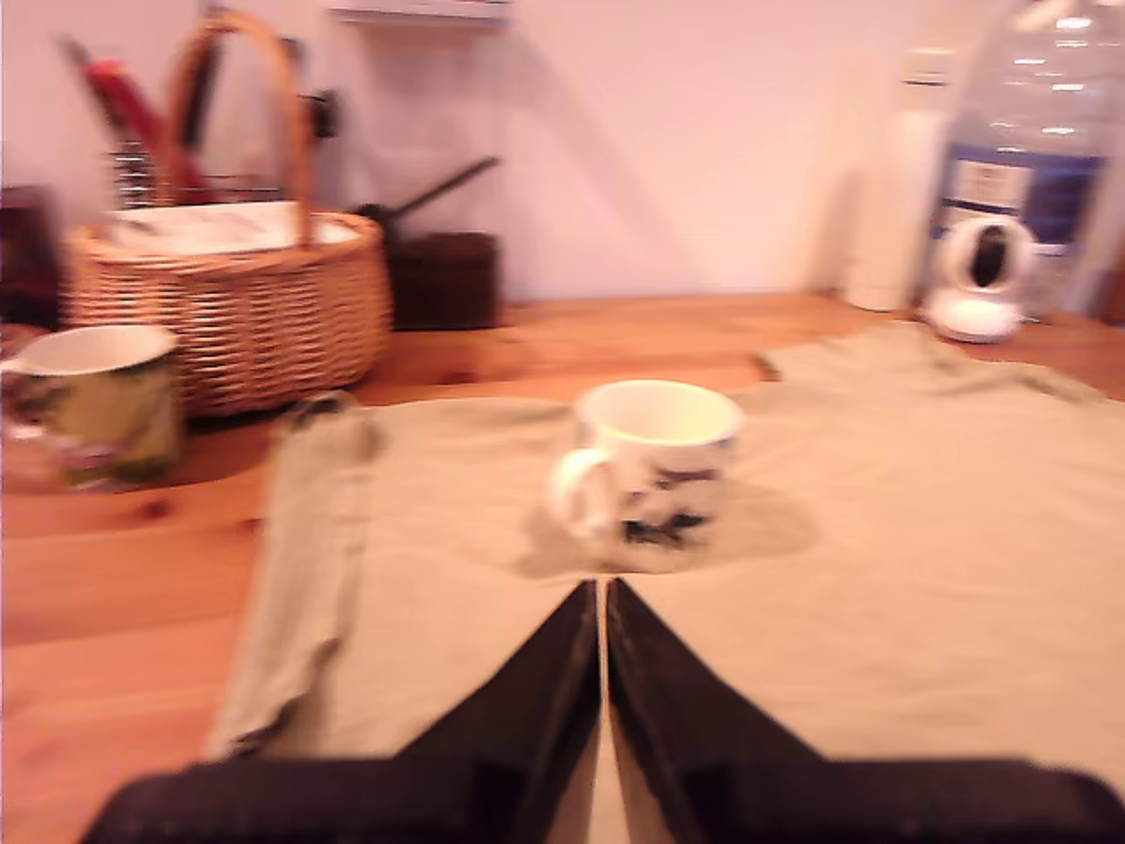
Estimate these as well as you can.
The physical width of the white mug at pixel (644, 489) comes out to 7.9 centimetres.
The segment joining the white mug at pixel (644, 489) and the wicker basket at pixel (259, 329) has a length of 30.0 centimetres.
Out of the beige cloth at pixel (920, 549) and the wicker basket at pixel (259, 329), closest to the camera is the beige cloth.
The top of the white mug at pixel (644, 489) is 7.0 centimetres above the table.
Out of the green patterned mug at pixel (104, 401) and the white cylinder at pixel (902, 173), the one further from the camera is the white cylinder.
